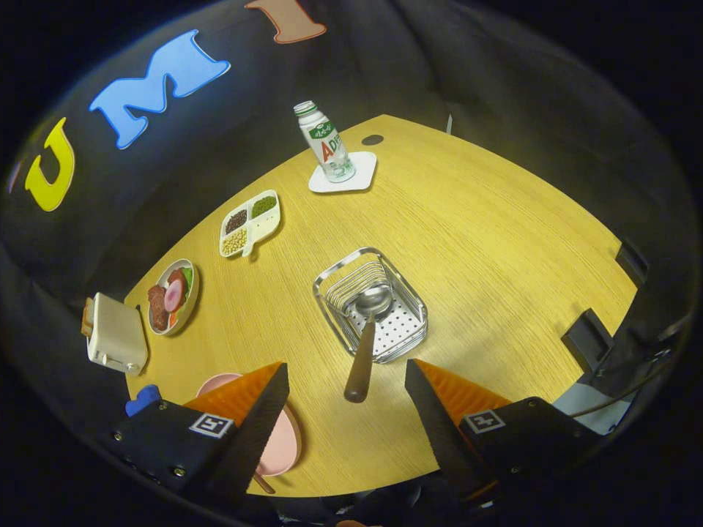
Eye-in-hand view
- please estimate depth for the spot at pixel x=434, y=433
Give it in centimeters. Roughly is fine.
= 8
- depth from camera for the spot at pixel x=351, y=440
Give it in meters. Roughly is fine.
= 0.20
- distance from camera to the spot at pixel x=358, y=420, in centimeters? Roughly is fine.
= 21
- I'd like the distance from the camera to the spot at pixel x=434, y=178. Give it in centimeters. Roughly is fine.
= 37
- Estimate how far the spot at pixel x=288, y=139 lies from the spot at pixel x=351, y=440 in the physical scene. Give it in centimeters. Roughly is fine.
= 72
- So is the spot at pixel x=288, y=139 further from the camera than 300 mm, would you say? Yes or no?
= yes
